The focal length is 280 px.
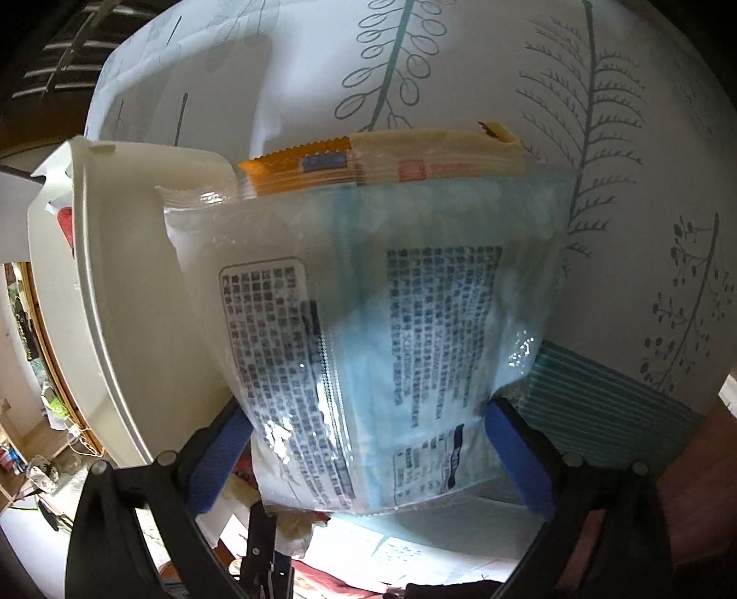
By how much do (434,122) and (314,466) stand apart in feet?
0.448

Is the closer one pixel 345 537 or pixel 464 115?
pixel 464 115

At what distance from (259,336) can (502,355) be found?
0.078 metres

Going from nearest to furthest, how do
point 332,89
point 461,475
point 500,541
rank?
1. point 332,89
2. point 461,475
3. point 500,541

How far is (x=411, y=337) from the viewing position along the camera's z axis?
7.8cm

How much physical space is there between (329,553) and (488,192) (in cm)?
39.8

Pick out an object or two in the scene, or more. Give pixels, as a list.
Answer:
- orange-edged packet [369, 159]

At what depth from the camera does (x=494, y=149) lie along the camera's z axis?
0.221 feet

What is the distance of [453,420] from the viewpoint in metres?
0.098

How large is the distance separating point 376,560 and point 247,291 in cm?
33.8

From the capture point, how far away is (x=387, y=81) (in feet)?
0.262

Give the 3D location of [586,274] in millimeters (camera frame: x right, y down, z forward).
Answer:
(85, -16, 85)

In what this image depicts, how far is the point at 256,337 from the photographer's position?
0.072m

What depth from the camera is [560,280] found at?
0.293 ft

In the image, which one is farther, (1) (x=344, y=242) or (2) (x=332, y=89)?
(2) (x=332, y=89)

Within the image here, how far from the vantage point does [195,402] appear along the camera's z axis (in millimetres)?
123

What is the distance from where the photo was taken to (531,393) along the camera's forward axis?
0.111 meters

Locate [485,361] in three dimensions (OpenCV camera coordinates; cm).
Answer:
(3.9, 1.5, 8.9)
